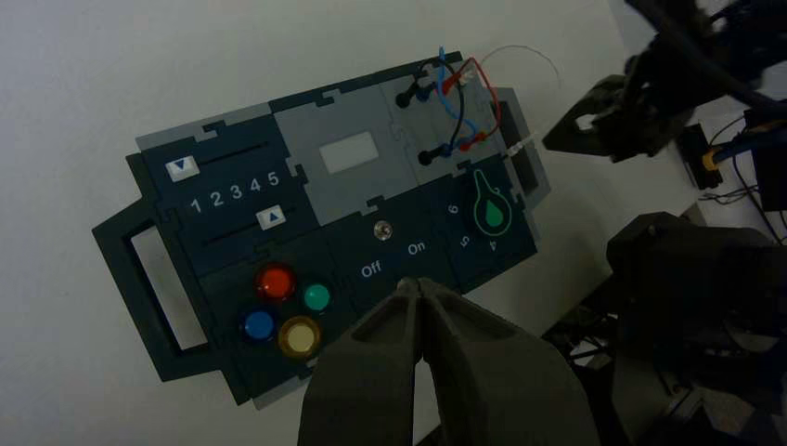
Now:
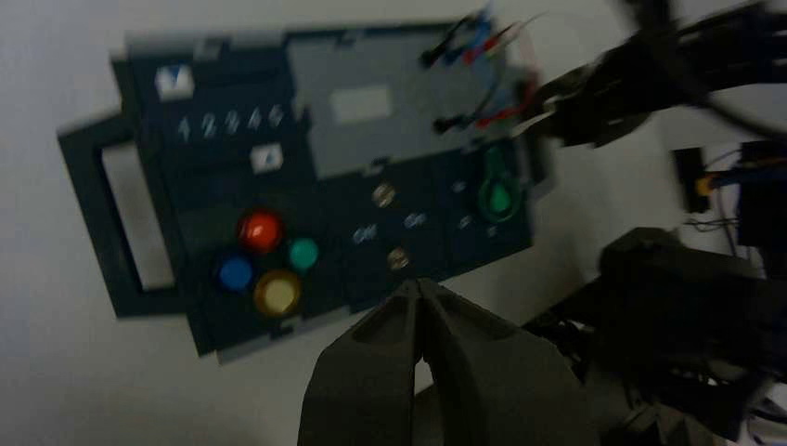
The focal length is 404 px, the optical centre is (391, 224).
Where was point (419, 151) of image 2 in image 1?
[410, 184]
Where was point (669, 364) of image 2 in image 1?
[699, 347]
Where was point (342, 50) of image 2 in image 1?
[323, 107]
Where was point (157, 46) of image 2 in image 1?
[163, 139]
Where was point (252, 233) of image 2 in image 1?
[268, 286]
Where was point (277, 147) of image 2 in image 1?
[277, 207]
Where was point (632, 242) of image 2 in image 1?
[637, 230]
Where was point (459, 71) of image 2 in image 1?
[433, 104]
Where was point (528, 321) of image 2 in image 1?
[553, 326]
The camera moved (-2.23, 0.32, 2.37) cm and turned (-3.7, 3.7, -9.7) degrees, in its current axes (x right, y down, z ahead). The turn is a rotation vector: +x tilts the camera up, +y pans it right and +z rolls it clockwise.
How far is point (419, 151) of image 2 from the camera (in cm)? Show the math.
Match in image 1: (410, 184)
Lens distortion: small
Without the rotation = (410, 184) rotated by (3.7, -3.7, 9.7) degrees = (393, 159)
Parallax in x = 393 - 419 = -26 px
Pixels from centre = 393 - 391 = 2 px
Depth = (focal length × move right - pixels from centre × move ahead) / parallax = (404 × (-2.23) - 2 × 2.37) / (-26) = (-900.92 - 4.74) / (-26) = -905.66 / (-26) = 34.8 cm
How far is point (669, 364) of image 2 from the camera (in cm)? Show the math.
Match in image 1: (699, 347)
Lens distortion: small
Without the rotation = (699, 347) rotated by (3.7, -3.7, 9.7) degrees = (633, 359)
Parallax in x = 633 - 669 = -36 px
Pixels from centre = 633 - 391 = 242 px
Depth = (focal length × move right - pixels from centre × move ahead) / parallax = (404 × (-2.23) - 242 × 2.37) / (-36) = (-900.92 - 573.54) / (-36) = -1474.46 / (-36) = 41.0 cm
